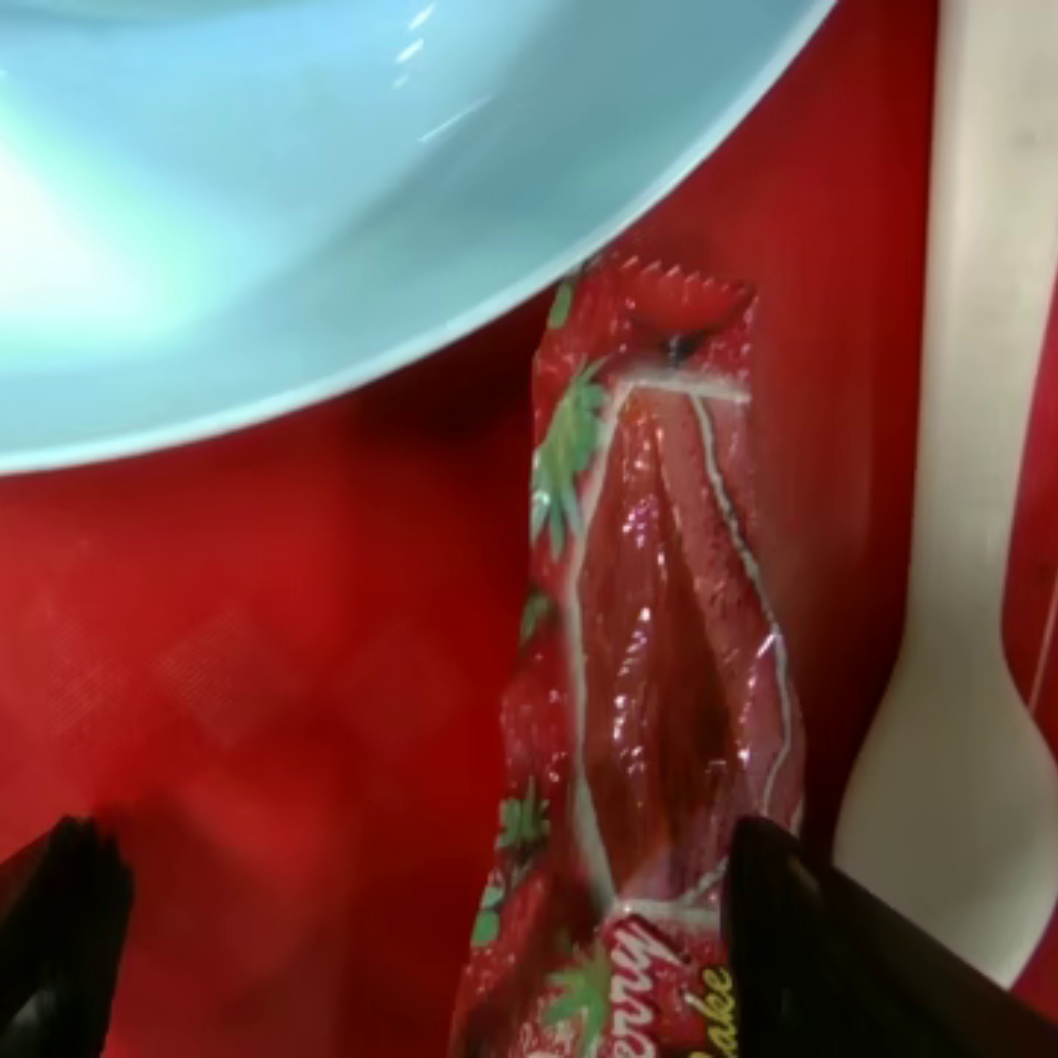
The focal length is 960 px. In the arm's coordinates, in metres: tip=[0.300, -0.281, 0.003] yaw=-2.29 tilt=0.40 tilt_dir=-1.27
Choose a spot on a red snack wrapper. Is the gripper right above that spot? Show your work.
Red snack wrapper: at (648, 703)
Going straight down, the gripper lands at: (397, 830)
Offset right in the picture ≈ 0.024 m
Offset up in the picture ≈ 0.016 m
Picture right, in the arm's axes = (cos(yaw), sin(yaw)) = (cos(-2.29), sin(-2.29)) = (-0.659, -0.752)
Picture up, in the arm's axes = (-sin(yaw), cos(yaw)) = (0.752, -0.659)
Move = offset right · picture right + offset up · picture up = 0.024 · (-0.659, -0.752) + 0.016 · (0.752, -0.659) = (-0.004, -0.029) m
Target = tip + move = (0.300, -0.281) + (-0.004, -0.029) = (0.296, -0.310) m
Distance to move = √((-0.004)² + (-0.029)²) = 0.029 m
Lined up (within 0.02 m)? 0.029 ≥ 0.02, so no
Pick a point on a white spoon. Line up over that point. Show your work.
White spoon: at (956, 824)
Going straight down, the gripper lands at: (397, 830)
Offset right in the picture ≈ 0.065 m
Offset up in the picture ≈ -0.001 m
Picture right, in the arm's axes = (cos(yaw), sin(yaw)) = (cos(-2.29), sin(-2.29)) = (-0.659, -0.752)
Picture up, in the arm's axes = (-sin(yaw), cos(yaw)) = (0.752, -0.659)
Move = offset right · picture right + offset up · picture up = 0.065 · (-0.659, -0.752) + (-0.001) · (0.752, -0.659) = (-0.044, -0.048) m
Target = tip + move = (0.300, -0.281) + (-0.044, -0.048) = (0.256, -0.329) m
Distance to move = √((-0.044)² + (-0.048)²) = 0.065 m
Lined up already (within 0.02 m)? 0.065 ≥ 0.02, so no
